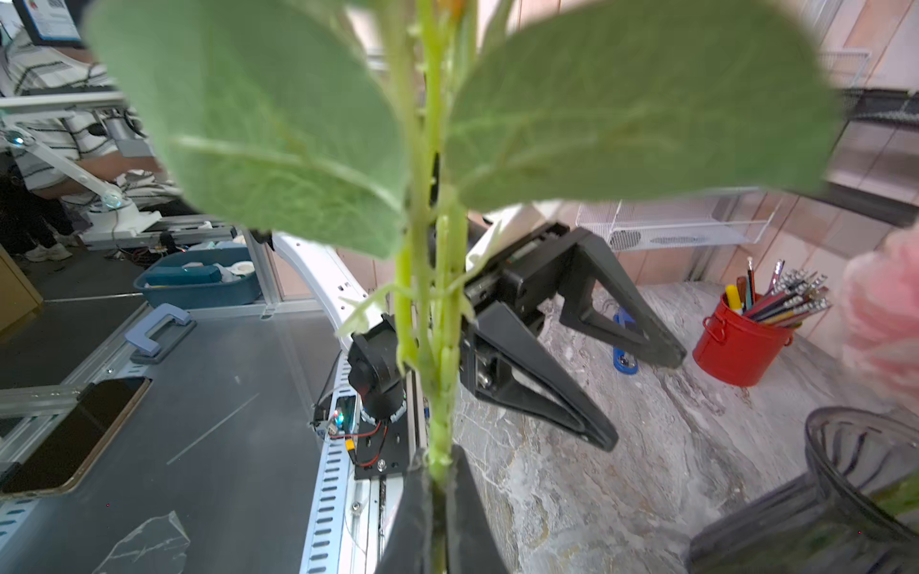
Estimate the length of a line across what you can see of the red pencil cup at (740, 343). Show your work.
Physical size ≈ 10.8 cm
Edge pixels: (721, 380), (752, 321)
Size in the image = √((752 - 721)² + (380 - 321)²) = 67 px
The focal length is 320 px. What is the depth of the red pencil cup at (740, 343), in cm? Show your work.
Depth = focal length · physical size / size in the image = 320 · 10.8 / 67 = 51.6 cm
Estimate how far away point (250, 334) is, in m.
0.634
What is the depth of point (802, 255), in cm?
61.1
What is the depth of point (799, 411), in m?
0.488
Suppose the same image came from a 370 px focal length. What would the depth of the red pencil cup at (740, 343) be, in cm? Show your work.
Depth = focal length · physical size / size in the image = 370 · 10.8 / 67 = 59.6 cm
